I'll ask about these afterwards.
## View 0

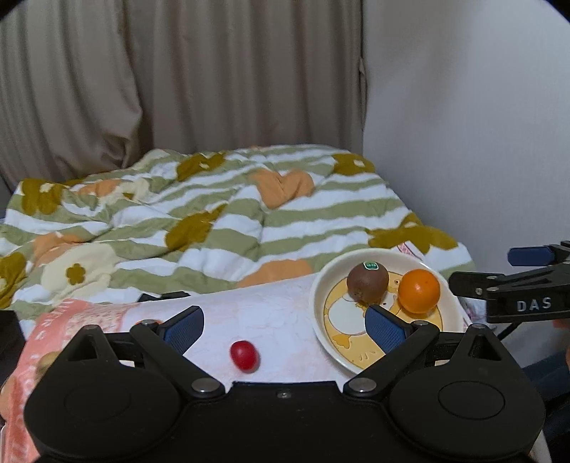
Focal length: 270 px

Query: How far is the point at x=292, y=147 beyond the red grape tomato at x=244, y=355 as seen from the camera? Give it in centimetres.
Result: The point at x=292, y=147 is farther by 94cm.
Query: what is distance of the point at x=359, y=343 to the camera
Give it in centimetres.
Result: Somewhere near 29cm.
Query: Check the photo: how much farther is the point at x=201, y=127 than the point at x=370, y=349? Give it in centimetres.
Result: 94cm farther.
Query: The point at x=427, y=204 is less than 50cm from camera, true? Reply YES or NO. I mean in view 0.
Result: NO
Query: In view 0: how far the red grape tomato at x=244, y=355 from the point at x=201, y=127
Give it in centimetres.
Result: Approximately 126cm.
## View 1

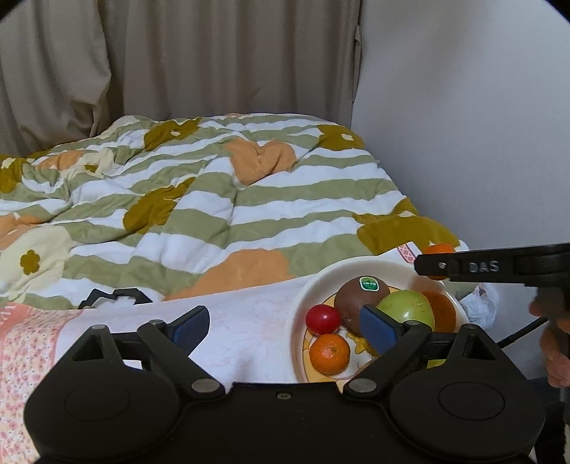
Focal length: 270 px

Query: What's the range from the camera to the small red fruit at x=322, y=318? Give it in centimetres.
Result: It's 23cm away.
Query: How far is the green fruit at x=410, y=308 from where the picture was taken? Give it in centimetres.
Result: It's about 19cm away.
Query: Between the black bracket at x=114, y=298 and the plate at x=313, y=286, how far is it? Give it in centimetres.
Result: 37cm
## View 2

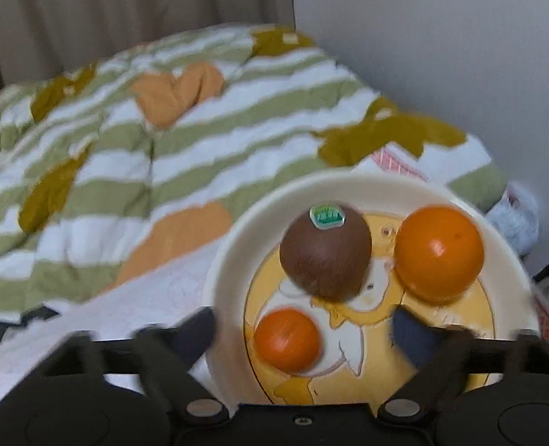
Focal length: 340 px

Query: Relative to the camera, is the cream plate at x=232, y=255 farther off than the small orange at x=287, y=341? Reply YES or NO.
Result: YES
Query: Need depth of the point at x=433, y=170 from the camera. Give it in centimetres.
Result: Maybe 41cm.
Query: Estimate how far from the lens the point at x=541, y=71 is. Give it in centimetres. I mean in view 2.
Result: The depth is 42cm.
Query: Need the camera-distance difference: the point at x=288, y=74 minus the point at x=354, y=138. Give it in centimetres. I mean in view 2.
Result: About 25cm.
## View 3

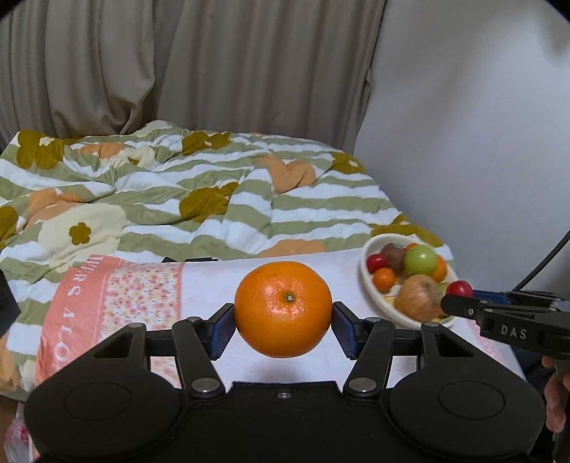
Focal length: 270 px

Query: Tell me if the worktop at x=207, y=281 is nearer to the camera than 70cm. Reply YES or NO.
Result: YES
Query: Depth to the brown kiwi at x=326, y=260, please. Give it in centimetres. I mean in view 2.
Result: Somewhere near 18cm.
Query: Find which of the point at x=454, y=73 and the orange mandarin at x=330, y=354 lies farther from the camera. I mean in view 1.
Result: I think the point at x=454, y=73.
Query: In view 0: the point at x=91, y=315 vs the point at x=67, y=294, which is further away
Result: Farther: the point at x=67, y=294
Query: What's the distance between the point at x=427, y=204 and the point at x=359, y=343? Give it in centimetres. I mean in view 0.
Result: It's about 83cm.
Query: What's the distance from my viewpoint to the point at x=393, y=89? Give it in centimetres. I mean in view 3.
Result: About 103cm.
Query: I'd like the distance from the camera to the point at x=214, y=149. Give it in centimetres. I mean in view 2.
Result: About 59cm.
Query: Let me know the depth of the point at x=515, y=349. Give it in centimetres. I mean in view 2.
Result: Approximately 8cm.
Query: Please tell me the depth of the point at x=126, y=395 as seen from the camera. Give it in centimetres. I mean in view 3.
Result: Approximately 5cm.
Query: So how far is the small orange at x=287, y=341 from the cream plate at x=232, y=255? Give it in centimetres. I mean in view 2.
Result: Estimated: 6cm.
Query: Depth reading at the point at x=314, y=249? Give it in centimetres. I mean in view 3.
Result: About 65cm from the camera.
